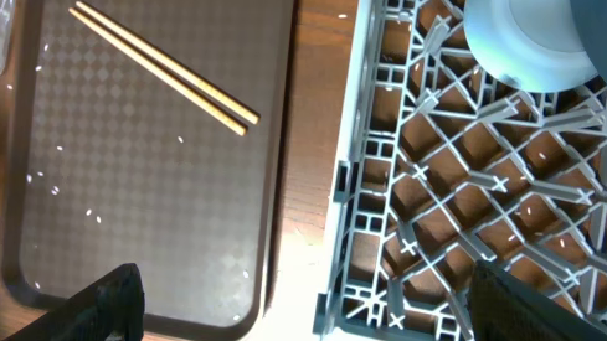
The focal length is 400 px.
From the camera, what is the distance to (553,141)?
336mm

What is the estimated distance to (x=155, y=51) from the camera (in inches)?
16.14

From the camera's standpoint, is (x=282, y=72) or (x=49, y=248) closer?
(x=282, y=72)

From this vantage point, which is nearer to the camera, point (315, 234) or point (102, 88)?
point (315, 234)

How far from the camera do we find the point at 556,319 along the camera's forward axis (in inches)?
2.67

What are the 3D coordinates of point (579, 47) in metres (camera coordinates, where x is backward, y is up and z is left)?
(-0.253, 0.080, -0.179)

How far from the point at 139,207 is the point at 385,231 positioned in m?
0.25

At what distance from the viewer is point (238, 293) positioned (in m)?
0.40

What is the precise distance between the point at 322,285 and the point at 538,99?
0.770 feet

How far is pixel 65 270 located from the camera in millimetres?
441

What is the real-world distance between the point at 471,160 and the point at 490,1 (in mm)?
138

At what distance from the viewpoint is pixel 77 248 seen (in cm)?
43.7

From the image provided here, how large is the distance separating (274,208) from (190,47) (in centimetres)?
18.4

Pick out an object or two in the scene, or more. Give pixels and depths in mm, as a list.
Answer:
- chopsticks (174, 66): 406 mm
- dark brown serving tray (153, 201): 418 mm
- grey rack (474, 201): 356 mm
- pale round vessel (530, 27): 258 mm

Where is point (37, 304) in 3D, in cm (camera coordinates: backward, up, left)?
(-44.8, -14.6, 29.0)

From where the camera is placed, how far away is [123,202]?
0.42 metres

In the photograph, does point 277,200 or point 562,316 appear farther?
point 277,200

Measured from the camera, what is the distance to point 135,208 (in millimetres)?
422
